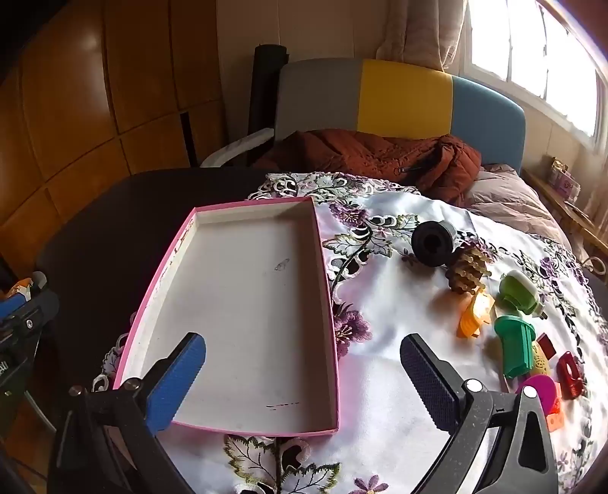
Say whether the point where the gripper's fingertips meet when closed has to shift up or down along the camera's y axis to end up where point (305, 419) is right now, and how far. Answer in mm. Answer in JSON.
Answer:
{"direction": "down", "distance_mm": 81}

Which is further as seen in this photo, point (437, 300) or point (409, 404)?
point (437, 300)

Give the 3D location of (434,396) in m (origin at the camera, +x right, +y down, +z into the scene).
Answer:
(0.051, 0.050, 0.069)

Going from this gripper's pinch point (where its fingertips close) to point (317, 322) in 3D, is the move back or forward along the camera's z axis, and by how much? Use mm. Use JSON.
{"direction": "forward", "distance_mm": 87}

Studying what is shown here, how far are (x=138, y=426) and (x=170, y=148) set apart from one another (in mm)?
1261

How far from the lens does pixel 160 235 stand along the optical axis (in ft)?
1.132

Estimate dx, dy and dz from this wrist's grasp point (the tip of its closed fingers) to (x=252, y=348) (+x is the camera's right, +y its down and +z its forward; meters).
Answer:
(-0.047, 0.038, 0.069)

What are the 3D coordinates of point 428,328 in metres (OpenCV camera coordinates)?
(0.128, 0.064, 0.209)

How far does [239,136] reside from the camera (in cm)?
130.7

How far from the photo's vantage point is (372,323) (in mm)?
216

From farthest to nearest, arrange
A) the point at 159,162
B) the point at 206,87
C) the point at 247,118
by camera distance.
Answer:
1. the point at 247,118
2. the point at 206,87
3. the point at 159,162

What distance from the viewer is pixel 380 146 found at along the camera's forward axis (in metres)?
0.685

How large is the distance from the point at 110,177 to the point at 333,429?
3.574 ft

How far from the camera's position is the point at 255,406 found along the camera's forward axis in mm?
160

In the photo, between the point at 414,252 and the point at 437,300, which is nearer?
the point at 437,300

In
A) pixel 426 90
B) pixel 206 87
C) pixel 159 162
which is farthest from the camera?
pixel 206 87

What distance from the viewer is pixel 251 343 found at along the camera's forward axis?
0.202 m

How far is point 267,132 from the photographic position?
907 millimetres

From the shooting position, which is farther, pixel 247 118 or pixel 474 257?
pixel 247 118

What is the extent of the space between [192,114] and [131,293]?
3.835ft

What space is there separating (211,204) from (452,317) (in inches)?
16.69

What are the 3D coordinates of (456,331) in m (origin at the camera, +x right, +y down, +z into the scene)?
(0.164, 0.070, 0.204)

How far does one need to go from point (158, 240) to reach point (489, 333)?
0.489 metres

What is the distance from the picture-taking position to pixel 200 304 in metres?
0.235

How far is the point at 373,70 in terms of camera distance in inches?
25.96

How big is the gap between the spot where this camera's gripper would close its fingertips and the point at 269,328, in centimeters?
9.3

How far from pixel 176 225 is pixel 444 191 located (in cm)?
65.1
